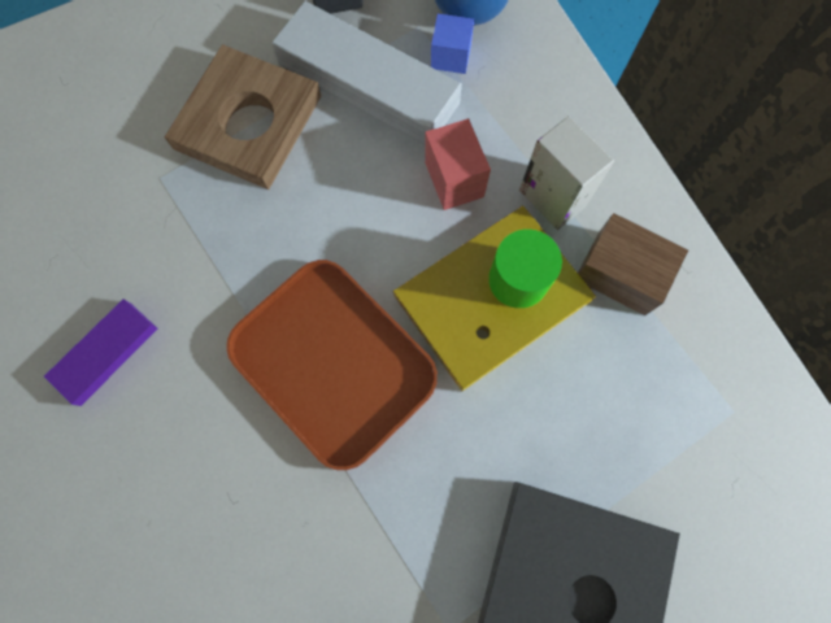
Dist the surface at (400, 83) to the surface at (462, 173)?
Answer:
3 inches
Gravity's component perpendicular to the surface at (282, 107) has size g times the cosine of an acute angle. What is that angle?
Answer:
0 deg
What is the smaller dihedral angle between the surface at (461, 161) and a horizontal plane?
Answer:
0 deg
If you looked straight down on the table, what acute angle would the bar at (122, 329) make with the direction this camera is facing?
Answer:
42 deg
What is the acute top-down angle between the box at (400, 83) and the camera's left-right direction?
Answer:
32 deg
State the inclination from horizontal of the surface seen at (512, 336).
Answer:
0 deg
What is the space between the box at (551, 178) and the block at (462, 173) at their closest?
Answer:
1 inch
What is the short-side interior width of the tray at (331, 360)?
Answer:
3 inches
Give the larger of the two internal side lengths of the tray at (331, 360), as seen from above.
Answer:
4 inches
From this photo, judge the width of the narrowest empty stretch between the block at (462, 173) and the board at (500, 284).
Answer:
1 inch
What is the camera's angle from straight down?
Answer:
15 deg
